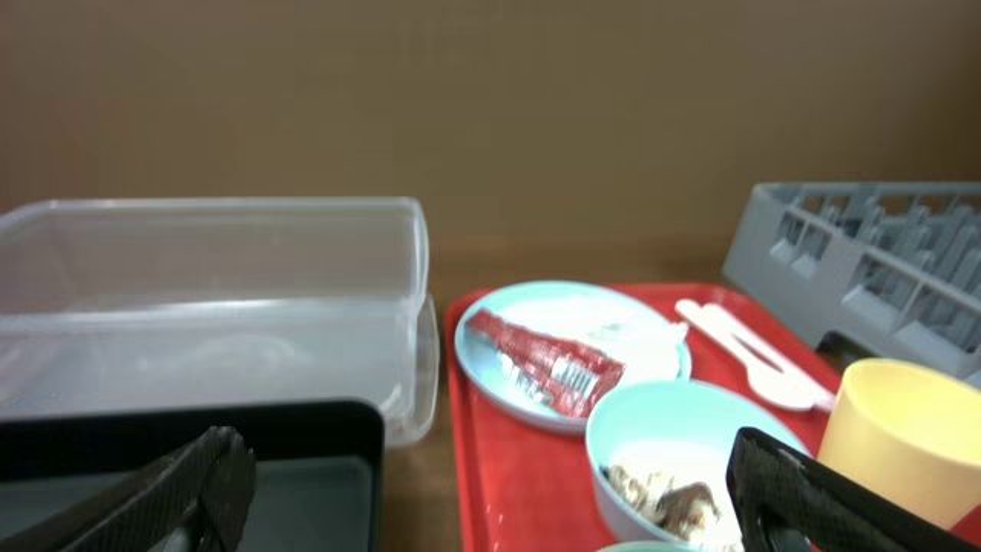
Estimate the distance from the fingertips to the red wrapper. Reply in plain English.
10.5 inches away.
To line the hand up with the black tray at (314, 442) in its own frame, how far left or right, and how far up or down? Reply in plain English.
To line the gripper up with the black tray at (314, 442) in its own frame, it should move 4.2 inches left and 6.0 inches down.
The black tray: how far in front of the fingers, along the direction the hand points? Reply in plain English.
About 6.2 inches, forward only.
